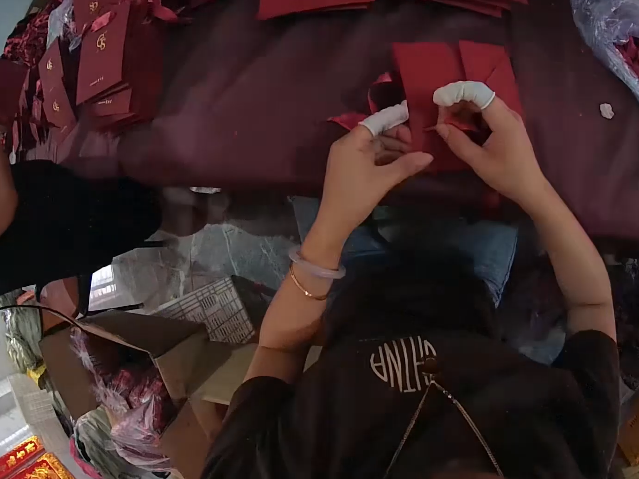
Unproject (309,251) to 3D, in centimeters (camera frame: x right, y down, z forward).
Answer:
(-1.0, 1.2, 28.0)

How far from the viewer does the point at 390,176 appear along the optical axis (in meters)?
0.252

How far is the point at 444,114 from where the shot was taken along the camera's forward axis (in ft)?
0.732

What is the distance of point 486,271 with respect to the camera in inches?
18.76

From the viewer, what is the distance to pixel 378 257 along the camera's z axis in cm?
51.5

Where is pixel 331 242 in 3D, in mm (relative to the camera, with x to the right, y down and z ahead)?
(12, 3, 280)

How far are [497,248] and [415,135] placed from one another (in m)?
0.369

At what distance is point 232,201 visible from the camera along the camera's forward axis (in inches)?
42.45

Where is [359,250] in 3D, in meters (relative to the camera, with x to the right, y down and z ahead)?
(0.075, 0.021, 0.530)

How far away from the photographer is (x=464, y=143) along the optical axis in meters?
0.216

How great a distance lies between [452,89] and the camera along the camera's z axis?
0.620 feet

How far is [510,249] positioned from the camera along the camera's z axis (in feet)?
1.580

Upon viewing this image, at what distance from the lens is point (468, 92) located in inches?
7.18

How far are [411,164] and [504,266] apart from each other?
0.384m

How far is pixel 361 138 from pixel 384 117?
0.031 metres

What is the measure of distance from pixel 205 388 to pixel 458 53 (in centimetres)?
84.5
